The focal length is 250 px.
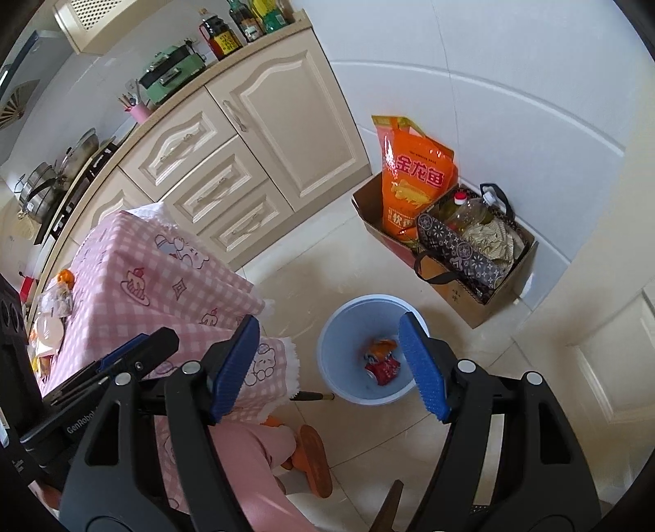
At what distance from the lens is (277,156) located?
0.906 meters

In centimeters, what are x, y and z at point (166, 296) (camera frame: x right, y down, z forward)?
(-23.5, 6.4, 30.6)

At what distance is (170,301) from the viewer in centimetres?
31.3

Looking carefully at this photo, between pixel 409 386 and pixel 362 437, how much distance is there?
0.342 m

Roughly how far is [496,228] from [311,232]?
783 mm

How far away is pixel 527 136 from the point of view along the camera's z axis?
0.314 meters

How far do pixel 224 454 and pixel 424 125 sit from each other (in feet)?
2.725

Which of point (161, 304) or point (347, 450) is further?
point (347, 450)

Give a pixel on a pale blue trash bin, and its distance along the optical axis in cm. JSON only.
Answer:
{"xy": [340, 327], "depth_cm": 59.6}

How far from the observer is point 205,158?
0.777m

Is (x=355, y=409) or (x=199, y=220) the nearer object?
(x=355, y=409)

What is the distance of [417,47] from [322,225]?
2.746ft

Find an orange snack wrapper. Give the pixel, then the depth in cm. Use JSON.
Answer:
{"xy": [381, 348], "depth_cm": 69.3}

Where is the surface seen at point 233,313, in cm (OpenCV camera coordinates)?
(-17.6, 11.2, 43.1)

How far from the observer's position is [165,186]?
2.484ft

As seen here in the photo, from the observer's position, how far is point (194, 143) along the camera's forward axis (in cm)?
72.0

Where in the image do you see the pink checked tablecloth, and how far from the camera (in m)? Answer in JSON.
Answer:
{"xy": [164, 287], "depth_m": 0.302}

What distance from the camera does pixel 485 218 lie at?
534 millimetres

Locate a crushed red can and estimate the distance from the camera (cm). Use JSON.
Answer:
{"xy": [383, 368], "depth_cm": 65.8}

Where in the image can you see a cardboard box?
(468,297)

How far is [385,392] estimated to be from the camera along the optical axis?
2.000 ft

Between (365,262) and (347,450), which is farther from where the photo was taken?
(365,262)
